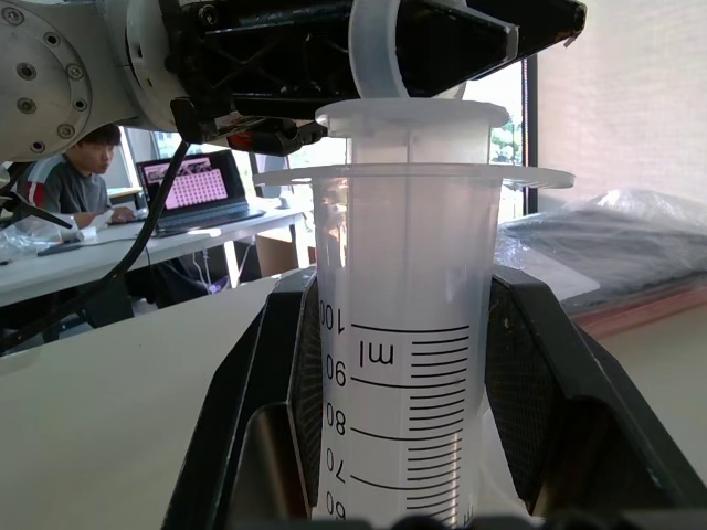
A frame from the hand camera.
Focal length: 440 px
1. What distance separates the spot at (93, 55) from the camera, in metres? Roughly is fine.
Roughly 0.17 m from the viewpoint.
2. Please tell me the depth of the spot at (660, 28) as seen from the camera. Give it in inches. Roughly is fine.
The camera is 28 in from the spot at (660, 28).
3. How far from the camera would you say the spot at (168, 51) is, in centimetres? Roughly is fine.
Its depth is about 14 cm.
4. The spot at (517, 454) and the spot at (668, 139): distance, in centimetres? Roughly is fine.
Around 87 cm, point to point.
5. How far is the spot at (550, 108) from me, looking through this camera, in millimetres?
I'd estimate 889 mm.
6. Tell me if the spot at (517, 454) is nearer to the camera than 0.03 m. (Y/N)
N
